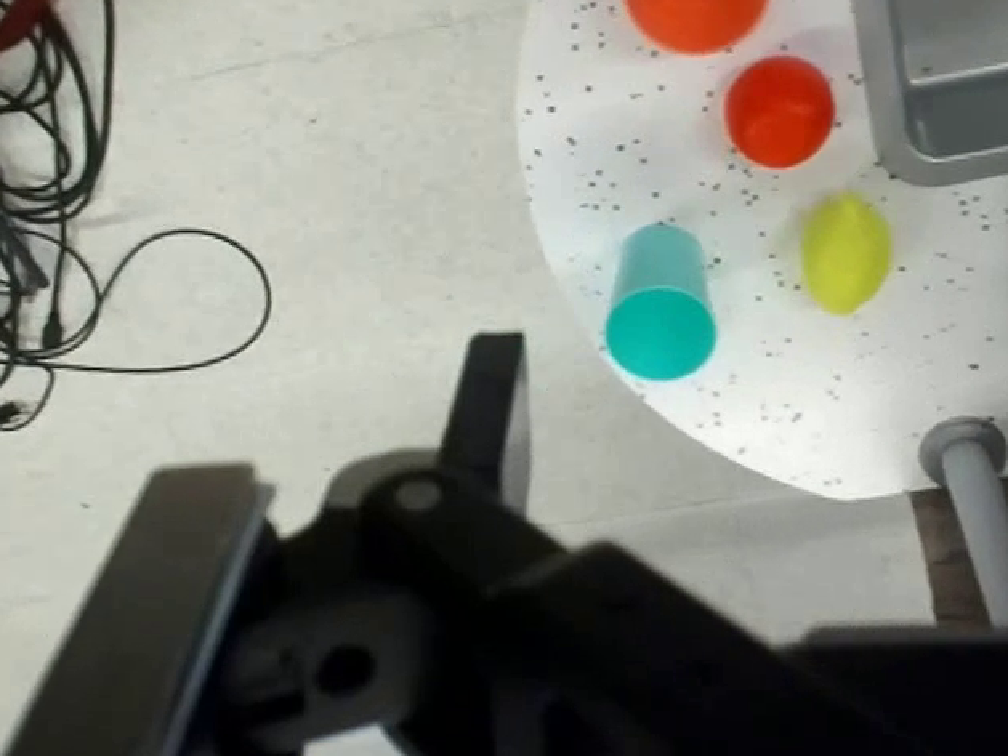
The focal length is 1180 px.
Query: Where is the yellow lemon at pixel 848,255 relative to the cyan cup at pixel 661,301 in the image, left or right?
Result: Right.
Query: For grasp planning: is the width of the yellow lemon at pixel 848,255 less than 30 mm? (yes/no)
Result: No.
